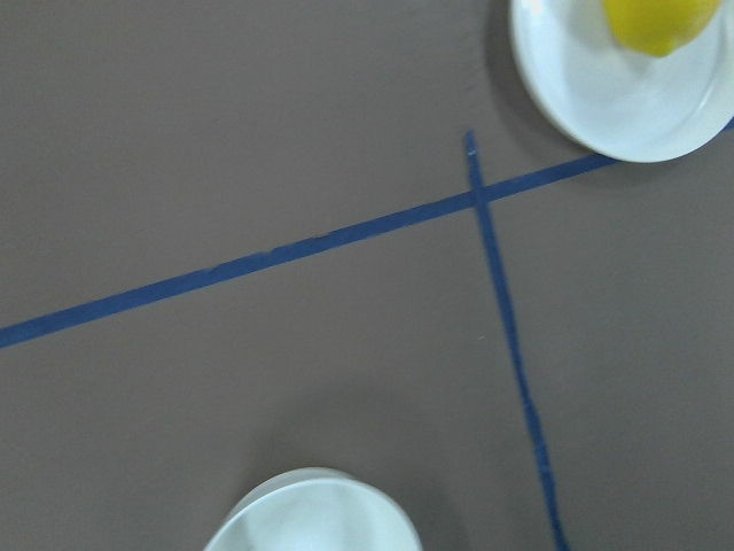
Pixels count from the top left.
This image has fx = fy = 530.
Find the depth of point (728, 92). 14 in
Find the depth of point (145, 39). 11 in
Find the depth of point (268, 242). 12 in
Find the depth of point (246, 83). 12 in
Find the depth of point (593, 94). 13 in
